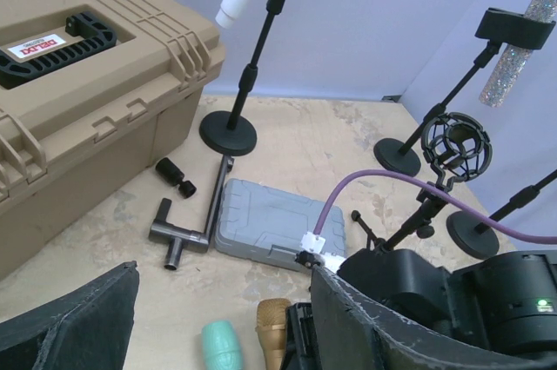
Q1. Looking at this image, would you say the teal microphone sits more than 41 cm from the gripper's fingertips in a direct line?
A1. no

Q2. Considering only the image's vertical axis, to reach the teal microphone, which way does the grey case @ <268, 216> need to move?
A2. down

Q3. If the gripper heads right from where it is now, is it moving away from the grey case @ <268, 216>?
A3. no

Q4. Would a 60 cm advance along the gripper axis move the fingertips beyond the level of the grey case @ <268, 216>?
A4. yes

